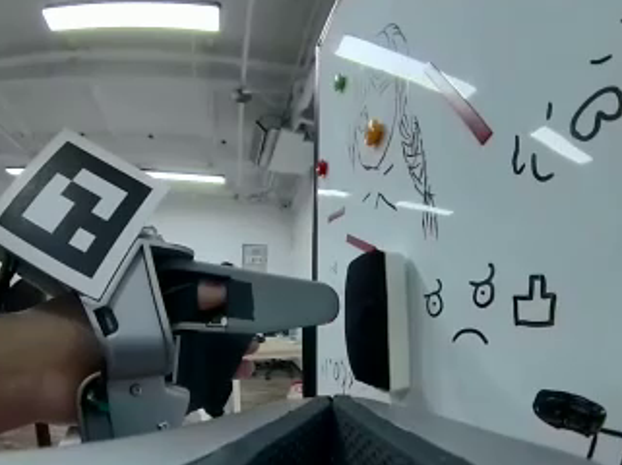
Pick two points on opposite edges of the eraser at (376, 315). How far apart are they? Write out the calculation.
Physical size ≈ 11.0 cm
Edges: (376, 250), (376, 388)
Size in pixels = 388 − 250 = 138 px
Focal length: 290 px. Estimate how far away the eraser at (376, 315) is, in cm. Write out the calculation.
Distance = focal length × physical size / size in pixels = 290 × 11.0 / 138 = 23.1 cm
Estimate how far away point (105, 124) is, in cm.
300.1
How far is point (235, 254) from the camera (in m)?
4.53
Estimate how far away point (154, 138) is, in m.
3.40
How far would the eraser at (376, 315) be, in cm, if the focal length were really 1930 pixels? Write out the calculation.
Distance = focal length × physical size / size in pixels = 1930 × 11.0 / 138 = 153.8 cm
